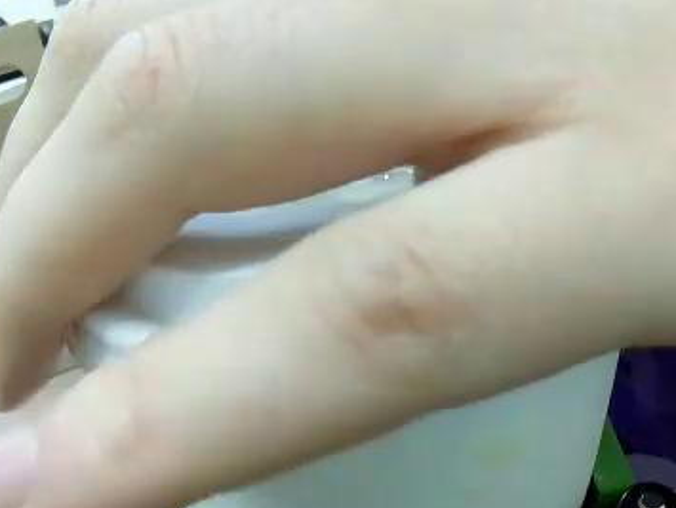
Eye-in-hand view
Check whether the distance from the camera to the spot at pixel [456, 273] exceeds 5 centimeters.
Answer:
Yes
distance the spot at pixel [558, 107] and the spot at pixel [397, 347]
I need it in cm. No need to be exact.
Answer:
3 centimeters
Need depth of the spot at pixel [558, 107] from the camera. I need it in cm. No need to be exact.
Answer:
6 centimeters
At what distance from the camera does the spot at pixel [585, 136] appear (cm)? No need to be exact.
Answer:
6 centimeters
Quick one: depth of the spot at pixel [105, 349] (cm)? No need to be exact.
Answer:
8 centimeters
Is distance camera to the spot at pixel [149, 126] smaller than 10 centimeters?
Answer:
Yes
